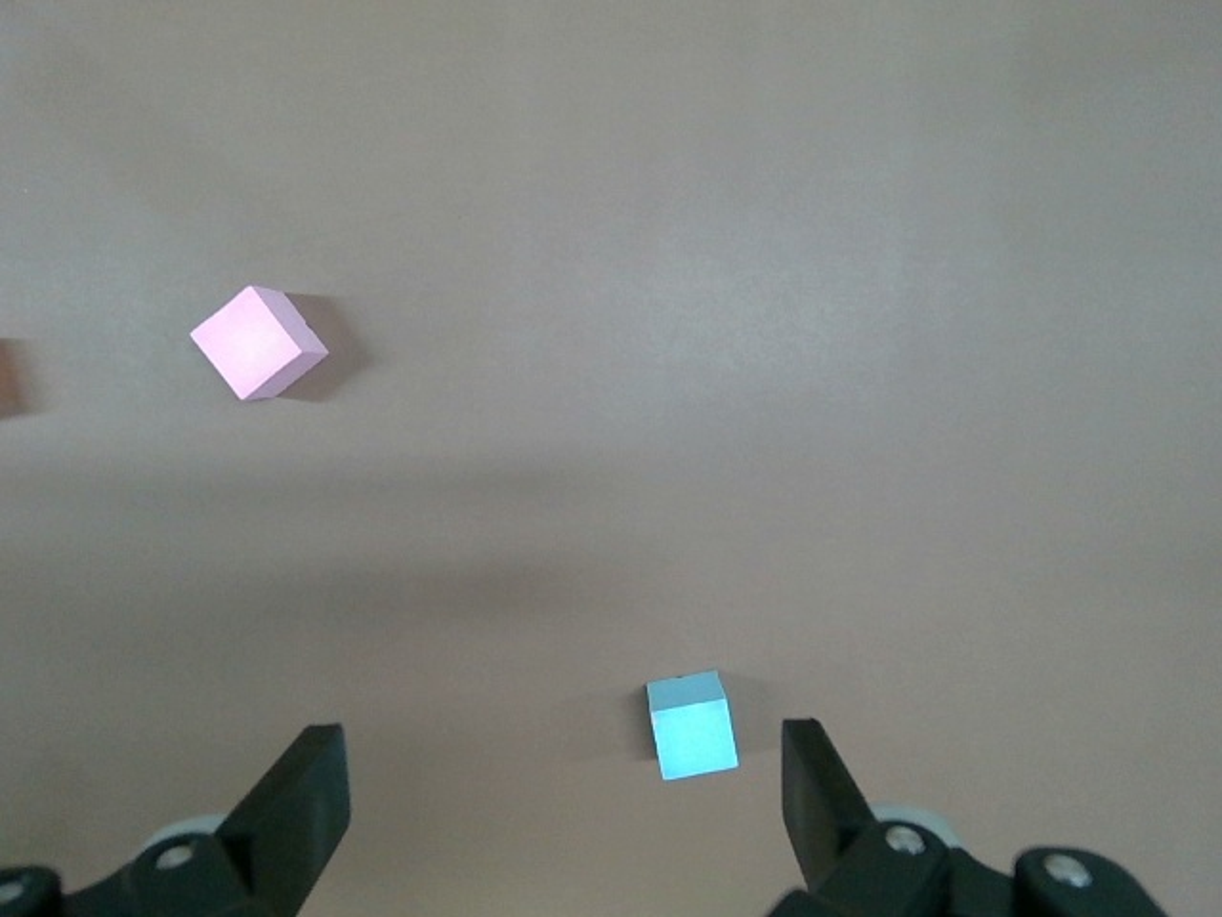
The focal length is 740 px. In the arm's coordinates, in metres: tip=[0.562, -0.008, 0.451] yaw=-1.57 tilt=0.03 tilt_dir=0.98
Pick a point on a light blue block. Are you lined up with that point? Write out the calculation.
Light blue block: pixel (688, 728)
Spot straight below the gripper: (611, 479)
Gap right in the image ≈ 0.059 m
Gap up in the image ≈ -0.192 m
Image right, in the arm's axes = (cos(yaw), sin(yaw)) = (cos(-1.57), sin(-1.57)) = (0.001, -1.000)
Image up, in the arm's axes = (-sin(yaw), cos(yaw)) = (1.000, 0.001)
Move = gap right × image right + gap up × image up = 0.059 × (0.001, -1.000) + (-0.192) × (1.000, 0.001) = (-0.192, -0.059) m
Target = tip + move = (0.562, -0.008) + (-0.192, -0.059) = (0.370, -0.067) m
Distance to move = √((-0.192)² + (-0.059)²) = 0.201 m
Lined up (within 0.02 m)? 0.201 ≥ 0.02, so no
